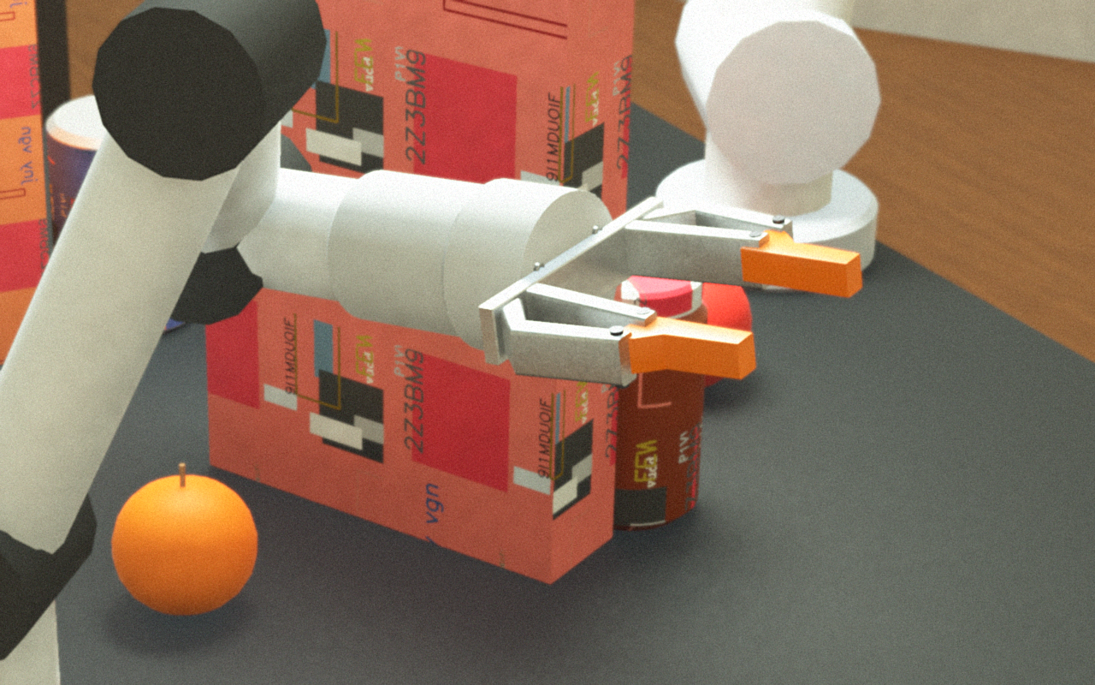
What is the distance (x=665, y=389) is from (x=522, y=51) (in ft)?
0.597

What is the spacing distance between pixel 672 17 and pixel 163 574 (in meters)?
3.738

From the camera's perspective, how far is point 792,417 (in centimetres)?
132.3

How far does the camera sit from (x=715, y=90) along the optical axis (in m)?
1.411

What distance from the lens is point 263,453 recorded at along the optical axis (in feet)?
4.066

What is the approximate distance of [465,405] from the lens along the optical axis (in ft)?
3.810

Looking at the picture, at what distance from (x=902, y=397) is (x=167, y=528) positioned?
0.411 metres

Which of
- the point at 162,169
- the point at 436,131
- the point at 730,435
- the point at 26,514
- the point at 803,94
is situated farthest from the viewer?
the point at 803,94

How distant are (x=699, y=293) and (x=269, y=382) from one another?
0.200m

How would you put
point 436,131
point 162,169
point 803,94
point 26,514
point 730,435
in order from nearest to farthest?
1. point 162,169
2. point 26,514
3. point 436,131
4. point 730,435
5. point 803,94

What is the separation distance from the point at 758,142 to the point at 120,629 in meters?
0.473

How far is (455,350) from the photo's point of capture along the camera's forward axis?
115.4 cm

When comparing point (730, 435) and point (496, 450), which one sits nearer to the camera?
point (496, 450)

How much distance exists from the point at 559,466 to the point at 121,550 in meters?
0.187

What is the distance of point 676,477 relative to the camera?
120.6 cm

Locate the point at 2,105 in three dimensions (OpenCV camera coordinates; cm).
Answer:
(-26.1, -11.4, 129.8)

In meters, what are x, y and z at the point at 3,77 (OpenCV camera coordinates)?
(-0.260, -0.127, 1.292)

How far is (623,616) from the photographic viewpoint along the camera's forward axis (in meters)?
1.149

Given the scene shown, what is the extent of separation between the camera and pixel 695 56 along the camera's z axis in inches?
57.19

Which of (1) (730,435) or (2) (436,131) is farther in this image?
(1) (730,435)

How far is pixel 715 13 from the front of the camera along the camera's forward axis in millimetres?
1452

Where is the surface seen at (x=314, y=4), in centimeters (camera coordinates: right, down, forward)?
(-7.5, -10.8, 86.9)

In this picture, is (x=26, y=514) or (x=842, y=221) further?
(x=842, y=221)
